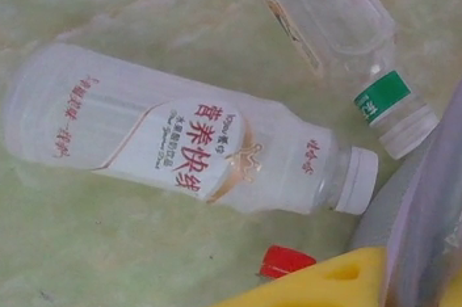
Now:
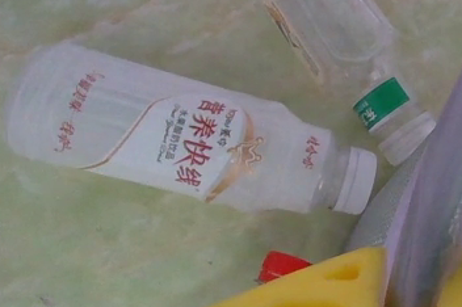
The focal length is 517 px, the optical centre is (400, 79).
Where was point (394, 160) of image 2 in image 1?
[395, 154]
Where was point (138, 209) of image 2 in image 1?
[138, 203]
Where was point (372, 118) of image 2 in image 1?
[372, 112]
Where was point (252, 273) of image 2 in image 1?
[253, 267]
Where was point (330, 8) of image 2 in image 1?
[329, 1]
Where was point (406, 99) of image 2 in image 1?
[407, 92]
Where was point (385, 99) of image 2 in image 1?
[386, 92]
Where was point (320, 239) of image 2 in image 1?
[321, 233]
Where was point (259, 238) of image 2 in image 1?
[259, 232]
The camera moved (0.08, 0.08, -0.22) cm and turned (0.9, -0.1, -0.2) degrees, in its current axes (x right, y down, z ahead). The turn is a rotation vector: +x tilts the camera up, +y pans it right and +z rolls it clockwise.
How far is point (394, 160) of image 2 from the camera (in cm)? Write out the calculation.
Same point in image 1: (395, 154)
Lens distortion: small
With the camera's turn undone = (395, 154) rotated by (-0.9, 0.1, 0.2) degrees = (396, 162)
Parallax in x = 396 - 394 = 2 px, too small to triangulate
Estimated depth ≈ 34.1 cm
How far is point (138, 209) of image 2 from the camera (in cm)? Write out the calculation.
Same point in image 1: (138, 203)
Lens distortion: small
With the camera's turn undone = (138, 203) rotated by (-0.9, 0.1, 0.2) degrees = (138, 211)
Parallax in y = 211 - 209 = 2 px, too small to triangulate
Estimated depth ≈ 31.7 cm
